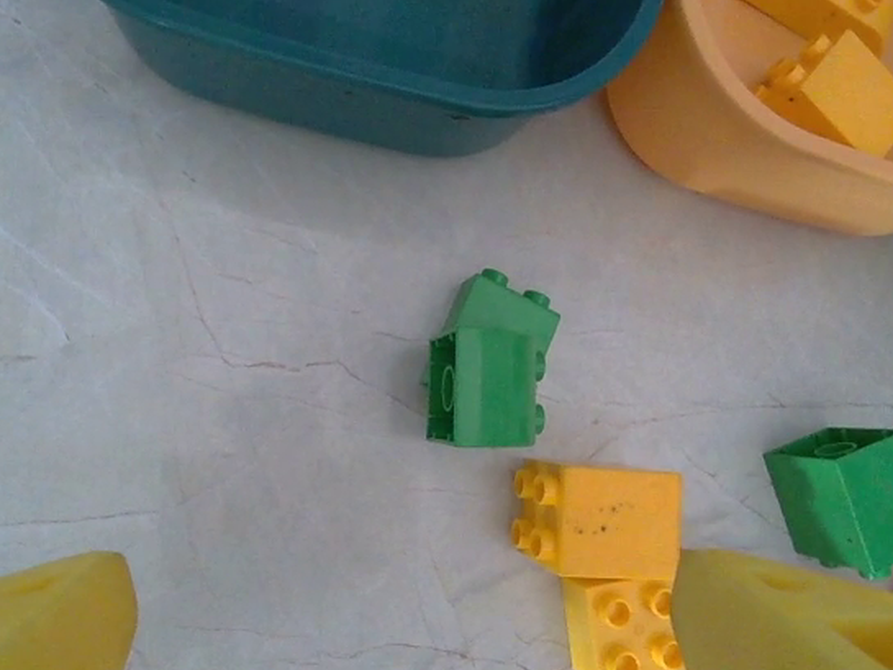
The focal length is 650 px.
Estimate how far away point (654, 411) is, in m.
0.23
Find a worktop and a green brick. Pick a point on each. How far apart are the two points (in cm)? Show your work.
Worktop: at (130, 359), depth ≈ 19.7 cm
Green brick: at (489, 366), depth ≈ 17.1 cm
Difference in the image plane ≈ 10.6 cm
Depth difference = 19.7 − 17.1 = 2.6 cm
Straight-line distance = √(difference in the image plane² + depth difference²) = √(10.6² + 2.6²) = 10.9 cm
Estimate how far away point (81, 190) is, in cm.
19.9
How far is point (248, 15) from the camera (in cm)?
21.2
